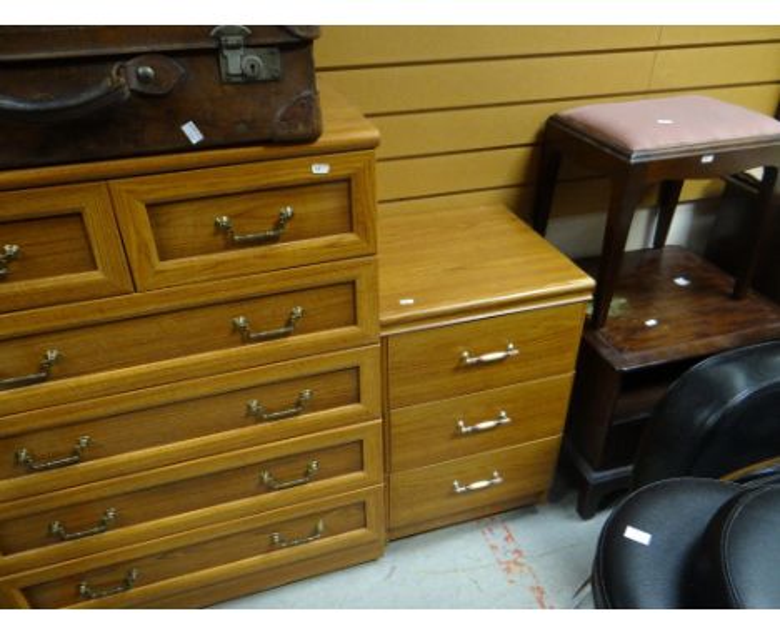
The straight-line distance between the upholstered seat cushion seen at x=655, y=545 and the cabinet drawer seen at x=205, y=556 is 0.90 m.
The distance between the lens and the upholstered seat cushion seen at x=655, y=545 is 1.31 m.
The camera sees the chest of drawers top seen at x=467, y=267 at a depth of 1.76 m.
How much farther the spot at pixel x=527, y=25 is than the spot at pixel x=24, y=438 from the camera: 0.39 m.
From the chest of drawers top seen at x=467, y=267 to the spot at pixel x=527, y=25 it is 0.56 m.
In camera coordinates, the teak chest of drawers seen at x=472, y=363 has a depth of 1.71 m.
